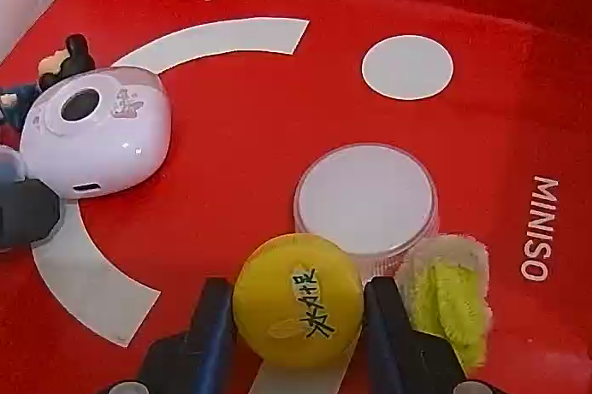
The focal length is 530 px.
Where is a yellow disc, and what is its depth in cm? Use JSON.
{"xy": [297, 291], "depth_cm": 11.0}
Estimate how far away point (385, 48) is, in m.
0.187
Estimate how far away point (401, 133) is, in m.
0.163
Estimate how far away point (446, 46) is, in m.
0.183
